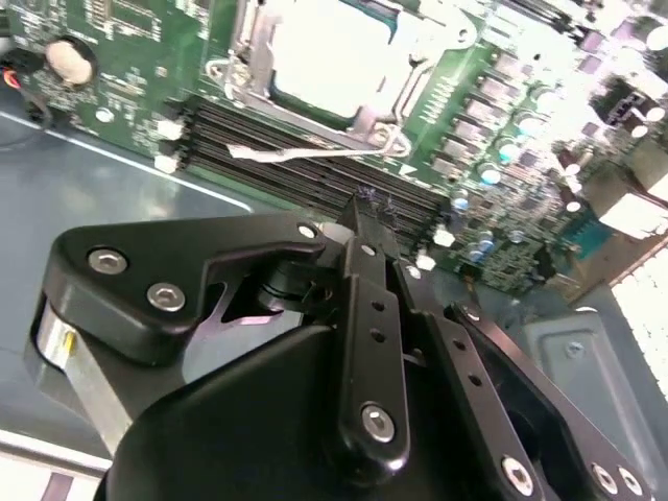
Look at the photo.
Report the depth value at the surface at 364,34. roughly 16.5 cm
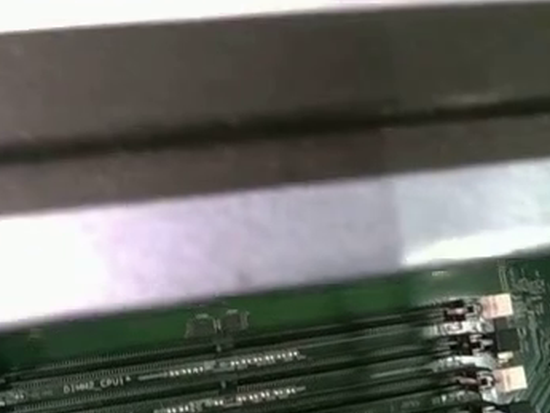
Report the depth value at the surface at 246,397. roughly 18.0 cm
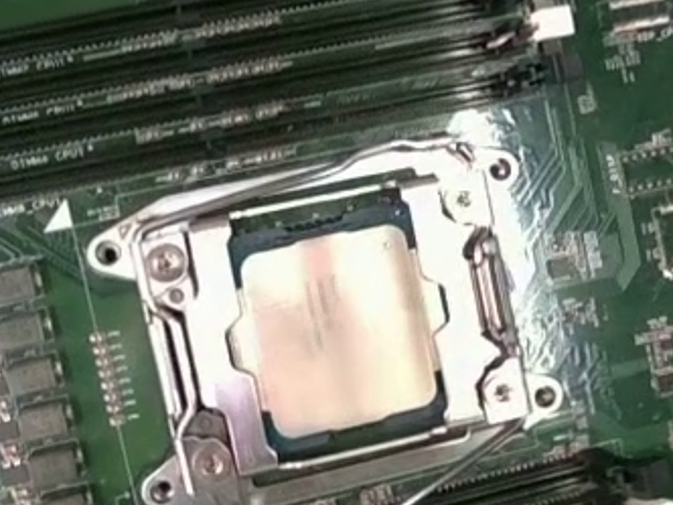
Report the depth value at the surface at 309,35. roughly 18.4 cm
